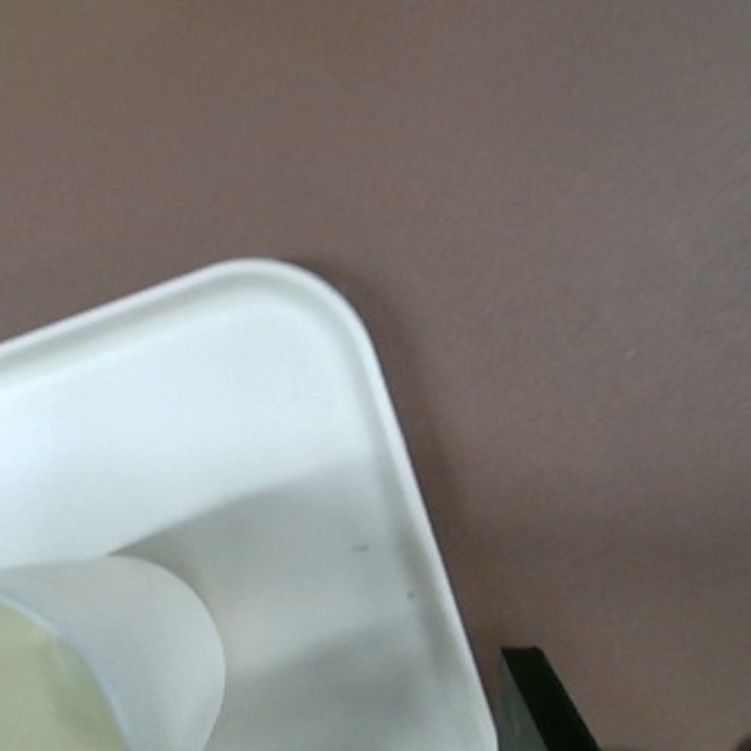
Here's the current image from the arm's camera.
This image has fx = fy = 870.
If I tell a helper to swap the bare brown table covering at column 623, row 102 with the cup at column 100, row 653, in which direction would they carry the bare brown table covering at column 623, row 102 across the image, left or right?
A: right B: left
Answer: B
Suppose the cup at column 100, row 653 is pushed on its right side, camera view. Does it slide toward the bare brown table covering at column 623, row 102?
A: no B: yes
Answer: A
